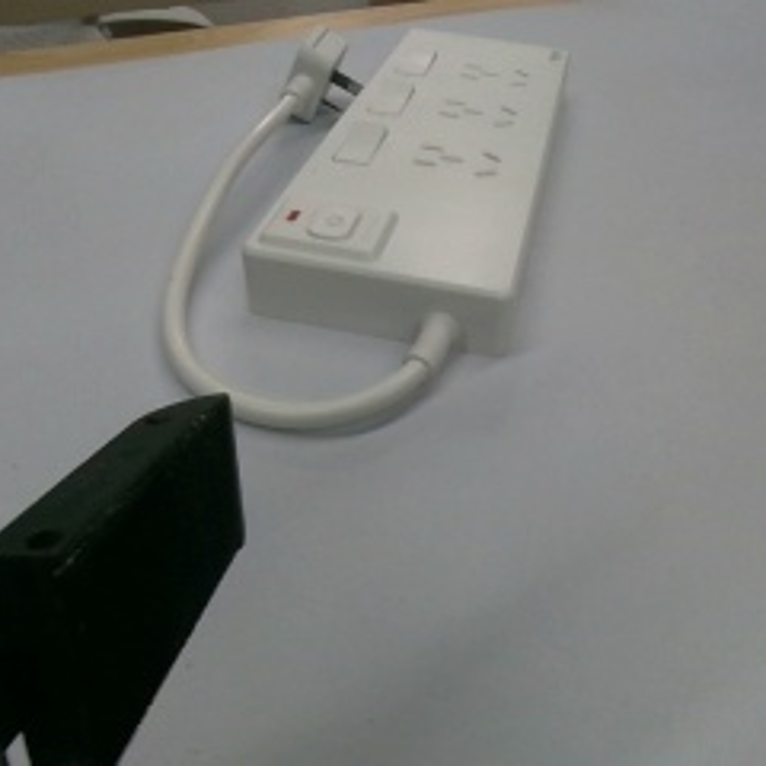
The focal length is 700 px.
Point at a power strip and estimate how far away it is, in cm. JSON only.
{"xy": [390, 237], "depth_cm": 22.3}
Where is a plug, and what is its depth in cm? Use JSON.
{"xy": [314, 71], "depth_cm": 30.7}
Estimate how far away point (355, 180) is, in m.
0.25
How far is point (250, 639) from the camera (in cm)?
15.2
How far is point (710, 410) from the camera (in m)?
0.21
